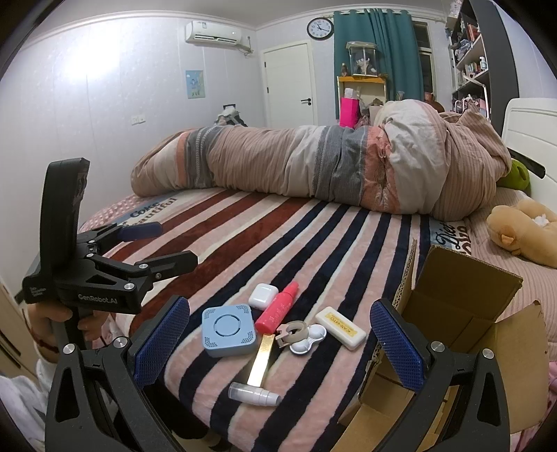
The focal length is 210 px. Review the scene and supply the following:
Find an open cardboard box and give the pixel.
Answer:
[463,323]

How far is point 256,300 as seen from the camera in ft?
1.157

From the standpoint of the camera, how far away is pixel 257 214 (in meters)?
0.649

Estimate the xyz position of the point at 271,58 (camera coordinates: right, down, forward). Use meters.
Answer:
(-0.107, -2.836, 2.520)

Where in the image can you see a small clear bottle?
(253, 393)

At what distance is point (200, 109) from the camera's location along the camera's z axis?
2.222m

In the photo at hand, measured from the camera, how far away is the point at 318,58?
7.295 ft

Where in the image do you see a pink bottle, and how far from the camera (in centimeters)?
[277,311], 31.8 centimeters

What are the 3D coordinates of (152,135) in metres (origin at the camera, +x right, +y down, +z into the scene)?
(-1.370, -1.115, 1.858)

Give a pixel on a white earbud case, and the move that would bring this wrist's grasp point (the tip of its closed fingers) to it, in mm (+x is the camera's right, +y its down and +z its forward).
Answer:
(263,295), offset (-26, 63, 230)

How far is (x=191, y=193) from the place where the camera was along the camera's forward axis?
34.12 inches

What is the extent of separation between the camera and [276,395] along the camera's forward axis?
20.8 cm

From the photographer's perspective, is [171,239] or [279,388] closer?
[279,388]

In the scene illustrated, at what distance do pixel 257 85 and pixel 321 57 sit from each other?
1.129m

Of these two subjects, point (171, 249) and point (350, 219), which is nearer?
point (171, 249)

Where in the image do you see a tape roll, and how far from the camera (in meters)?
[291, 331], 0.288 meters

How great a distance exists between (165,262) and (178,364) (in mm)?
214

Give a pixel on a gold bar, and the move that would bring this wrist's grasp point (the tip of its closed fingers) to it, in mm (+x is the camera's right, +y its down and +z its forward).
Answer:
[260, 359], offset (-24, 128, 126)

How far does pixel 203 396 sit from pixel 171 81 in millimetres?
2785

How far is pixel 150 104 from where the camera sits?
1691 mm

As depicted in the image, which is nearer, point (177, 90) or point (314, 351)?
point (314, 351)

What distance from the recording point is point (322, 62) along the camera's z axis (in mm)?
2226

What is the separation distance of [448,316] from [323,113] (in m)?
3.192
